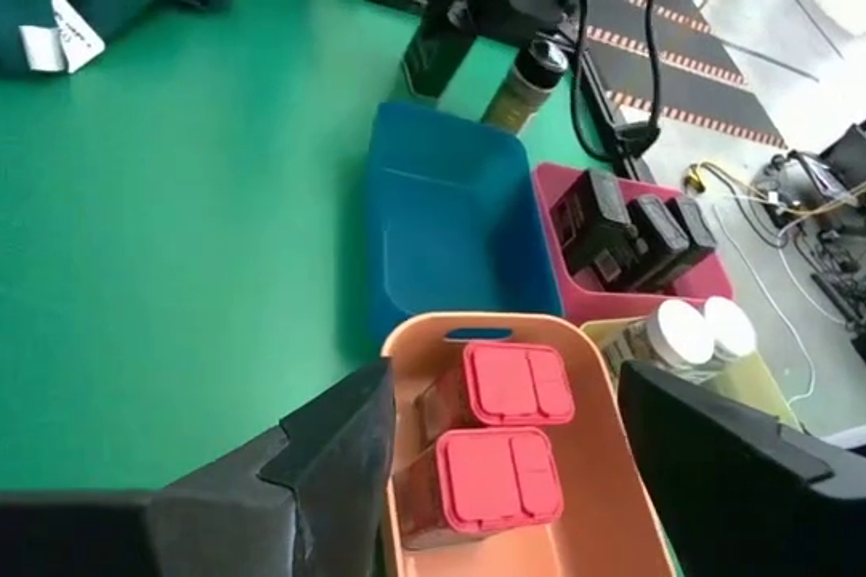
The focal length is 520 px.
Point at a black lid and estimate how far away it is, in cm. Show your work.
Position in the image: (542, 63)
Opposite edges: (520, 50), (561, 75)
Span in the image = √((561 − 520)² + (75 − 50)²) = 48 px
Physical span ≈ 4.2 cm
Distance from the camera = focal length × physical span ÷ span in the image = 520 × 4.2 ÷ 48 = 45.5 cm
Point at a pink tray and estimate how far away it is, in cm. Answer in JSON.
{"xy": [589, 303], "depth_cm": 38.5}
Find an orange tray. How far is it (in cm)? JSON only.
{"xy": [603, 542], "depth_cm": 31.5}
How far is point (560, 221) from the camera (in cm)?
44.5
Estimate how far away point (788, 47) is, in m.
4.07
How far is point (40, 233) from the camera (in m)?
0.30
